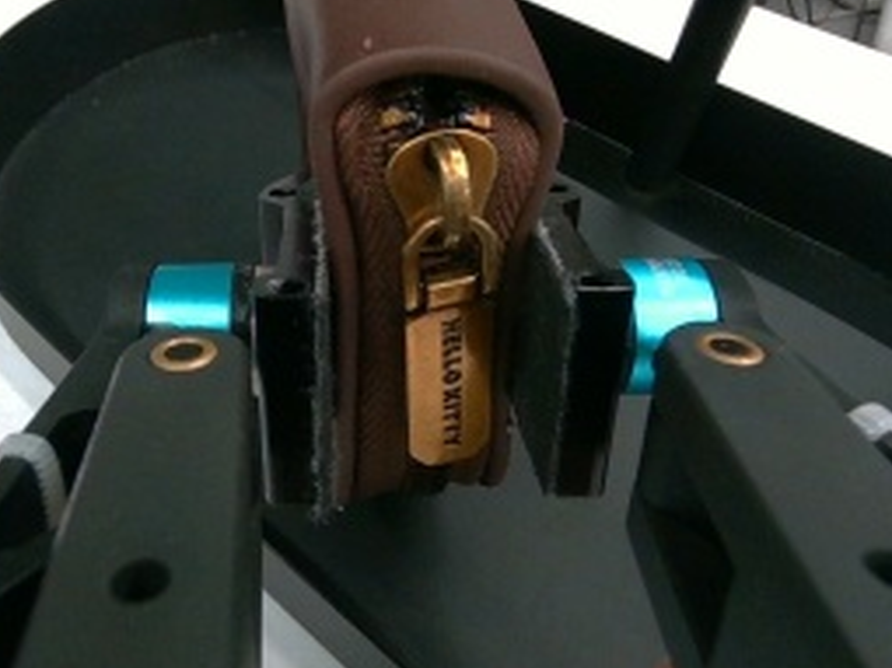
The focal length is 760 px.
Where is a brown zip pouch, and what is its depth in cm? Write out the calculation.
Location: (432, 127)
Edge pixels: (318, 184), (552, 168)
Apparent size = √((552 − 318)² + (184 − 168)²) = 235 px
Real size ≈ 2.8 cm
Distance = focal length × real size / apparent size = 760 × 2.8 / 235 = 9.1 cm
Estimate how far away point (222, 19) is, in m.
0.24
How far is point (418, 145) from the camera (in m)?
0.09
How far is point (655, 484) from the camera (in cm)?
8.1
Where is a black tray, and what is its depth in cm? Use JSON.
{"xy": [120, 131], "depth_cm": 21.4}
